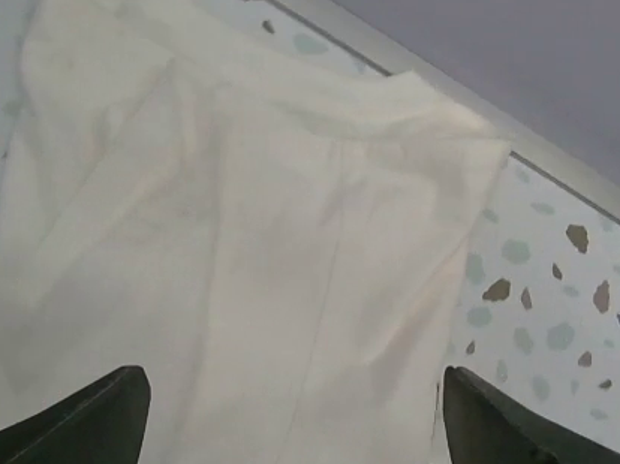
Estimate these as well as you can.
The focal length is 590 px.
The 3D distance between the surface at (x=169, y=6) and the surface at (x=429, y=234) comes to 192 mm.
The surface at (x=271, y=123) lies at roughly 332 mm from the camera.
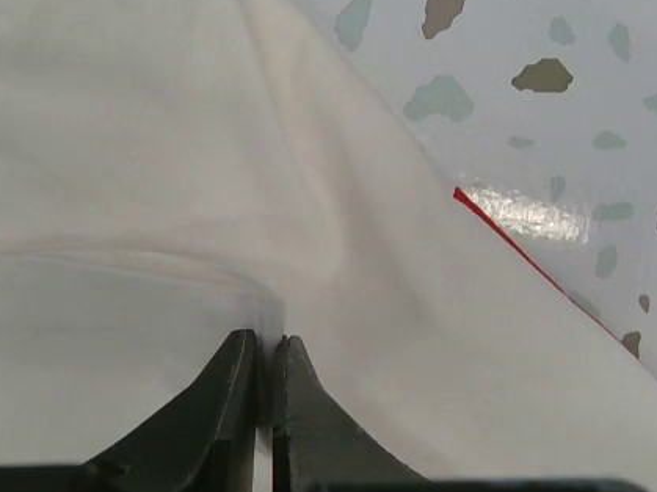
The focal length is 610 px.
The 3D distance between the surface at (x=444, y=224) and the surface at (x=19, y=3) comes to 136 mm.
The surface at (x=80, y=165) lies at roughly 174 mm from the camera.
